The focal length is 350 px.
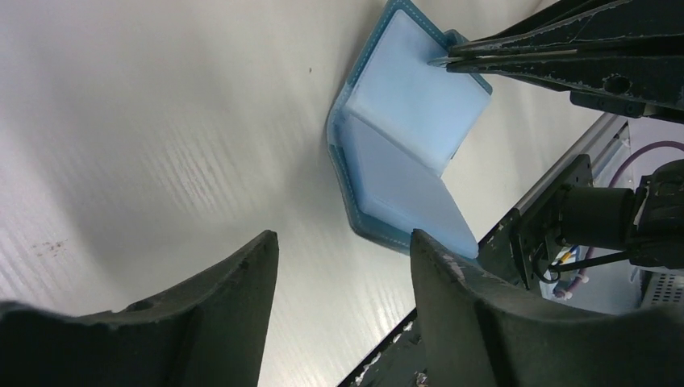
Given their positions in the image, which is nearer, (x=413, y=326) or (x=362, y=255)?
(x=362, y=255)

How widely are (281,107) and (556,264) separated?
1.109 ft

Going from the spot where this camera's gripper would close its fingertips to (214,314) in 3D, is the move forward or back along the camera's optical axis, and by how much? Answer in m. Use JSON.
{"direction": "back", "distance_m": 0.073}

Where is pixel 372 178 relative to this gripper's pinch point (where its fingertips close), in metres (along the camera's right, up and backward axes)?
(0.013, 0.026, -0.015)

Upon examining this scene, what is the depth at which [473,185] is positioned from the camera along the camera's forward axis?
0.288 metres

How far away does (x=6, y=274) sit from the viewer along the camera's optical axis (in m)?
0.115

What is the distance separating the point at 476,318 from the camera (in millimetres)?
71

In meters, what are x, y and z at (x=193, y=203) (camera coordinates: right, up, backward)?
(-0.067, -0.004, -0.151)

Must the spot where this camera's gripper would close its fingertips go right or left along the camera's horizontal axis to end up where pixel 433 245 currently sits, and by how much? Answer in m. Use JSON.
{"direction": "right", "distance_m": 0.031}

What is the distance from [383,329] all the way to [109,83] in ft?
0.650

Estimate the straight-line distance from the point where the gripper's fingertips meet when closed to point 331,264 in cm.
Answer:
5.4

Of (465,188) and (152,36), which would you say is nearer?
(152,36)

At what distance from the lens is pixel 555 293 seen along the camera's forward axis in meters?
0.391

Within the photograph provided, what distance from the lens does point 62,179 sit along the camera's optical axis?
123 mm

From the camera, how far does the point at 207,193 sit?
0.155 metres

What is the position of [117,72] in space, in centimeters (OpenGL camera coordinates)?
(-8.8, 4.7, -13.2)

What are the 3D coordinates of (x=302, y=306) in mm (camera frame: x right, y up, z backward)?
(-24, -61, -188)

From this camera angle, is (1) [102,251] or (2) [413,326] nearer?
(1) [102,251]

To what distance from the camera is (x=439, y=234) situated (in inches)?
6.94

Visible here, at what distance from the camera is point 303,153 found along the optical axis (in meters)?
0.185

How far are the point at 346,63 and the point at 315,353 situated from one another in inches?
6.52

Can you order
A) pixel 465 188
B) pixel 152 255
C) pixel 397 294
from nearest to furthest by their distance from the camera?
pixel 152 255
pixel 397 294
pixel 465 188

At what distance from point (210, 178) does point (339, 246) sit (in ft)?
0.269

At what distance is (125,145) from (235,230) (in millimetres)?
57

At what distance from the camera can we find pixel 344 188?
0.528 feet

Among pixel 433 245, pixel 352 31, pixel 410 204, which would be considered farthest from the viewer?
pixel 352 31

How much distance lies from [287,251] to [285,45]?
0.345 feet
